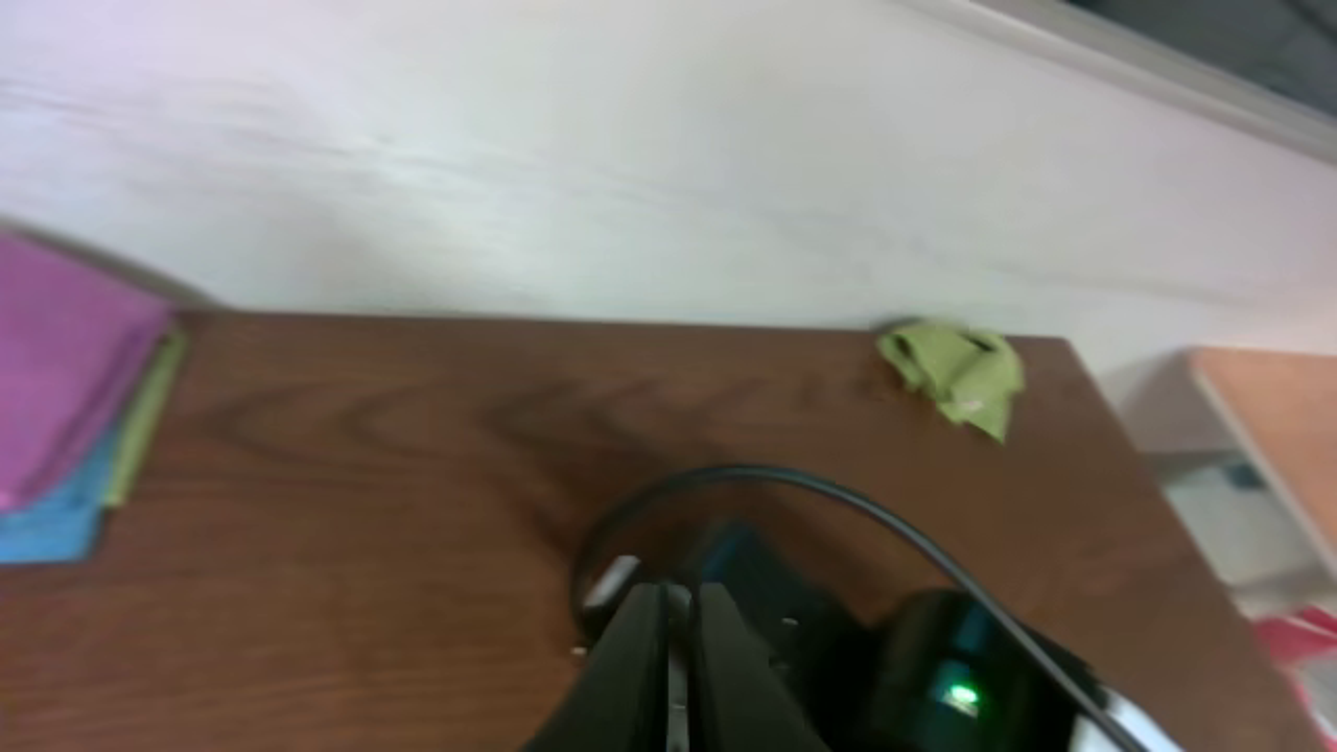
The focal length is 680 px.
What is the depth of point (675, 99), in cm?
51.3
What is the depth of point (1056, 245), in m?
0.806
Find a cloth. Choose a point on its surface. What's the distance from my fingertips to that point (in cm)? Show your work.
Where the fingertips would meet: pixel (667, 617), depth ≈ 9.5 cm
Cloth: pixel (957, 364), depth ≈ 80.3 cm
Forward = object depth − fingertip depth = 80.3 − 9.5 = 70.8 cm
Right of the fingertips ≈ 33.7 cm
Down from the fingertips ≈ -4.9 cm
Total distance = √(forward² + right² + down²) = √(70.8² + 33.7² + (-4.9)²) = 78.6 cm
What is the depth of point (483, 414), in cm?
57.2
